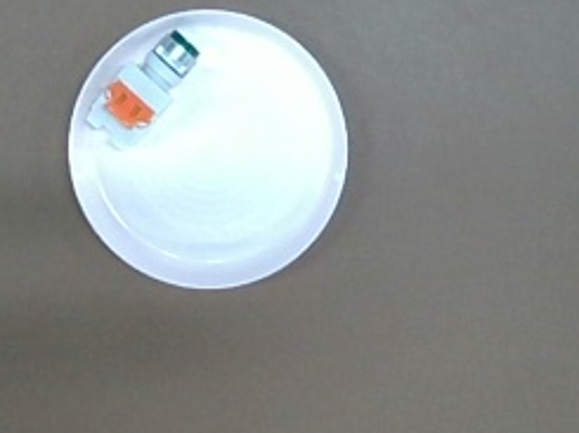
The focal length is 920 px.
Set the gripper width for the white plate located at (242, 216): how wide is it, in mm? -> 186mm
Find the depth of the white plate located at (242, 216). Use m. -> Its depth is about 0.624m.
